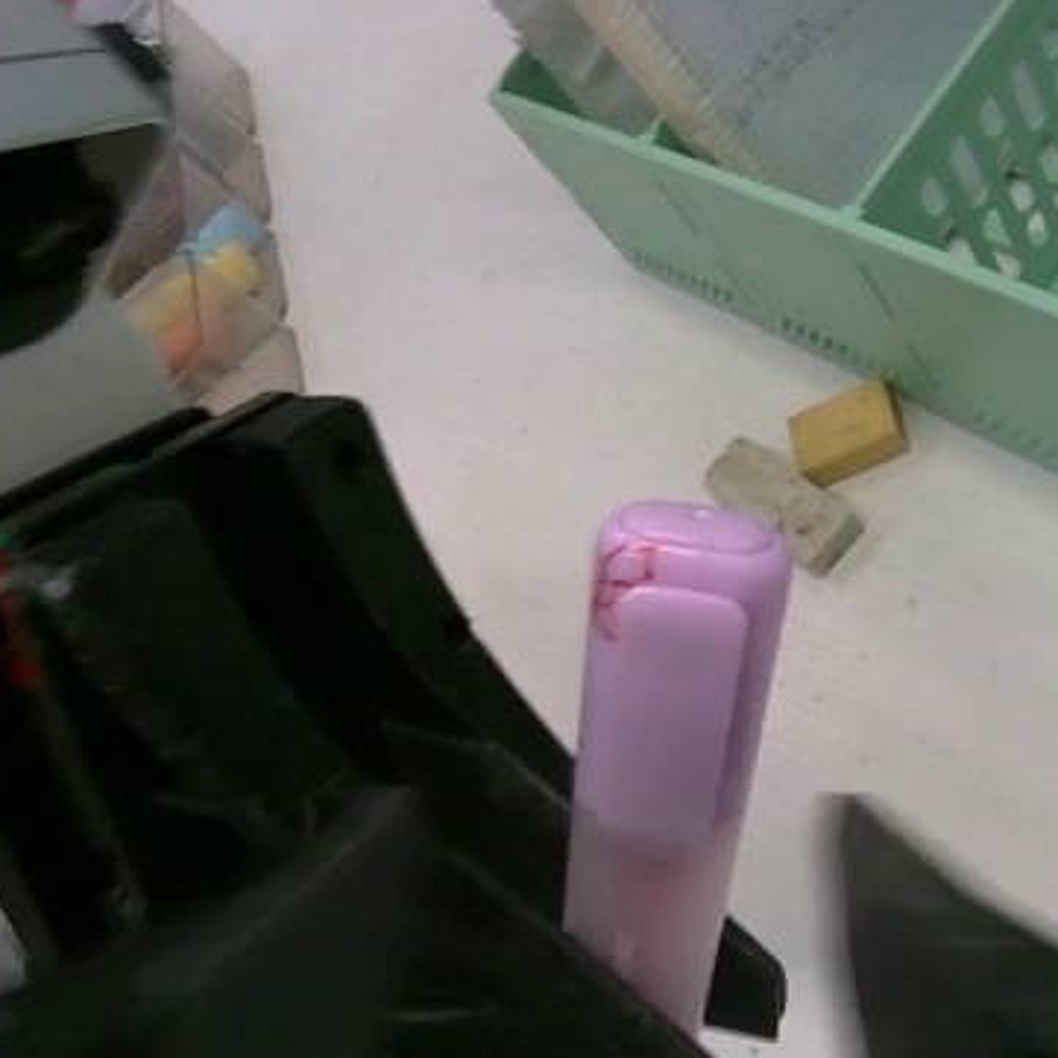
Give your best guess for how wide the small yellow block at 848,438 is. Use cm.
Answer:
2.3 cm
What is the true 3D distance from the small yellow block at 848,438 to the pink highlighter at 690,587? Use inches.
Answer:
9.0 in
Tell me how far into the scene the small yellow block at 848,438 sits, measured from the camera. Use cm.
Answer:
34.3 cm
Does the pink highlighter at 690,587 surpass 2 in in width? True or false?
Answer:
false
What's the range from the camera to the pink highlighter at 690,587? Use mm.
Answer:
130 mm
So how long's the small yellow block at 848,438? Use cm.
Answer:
3.3 cm
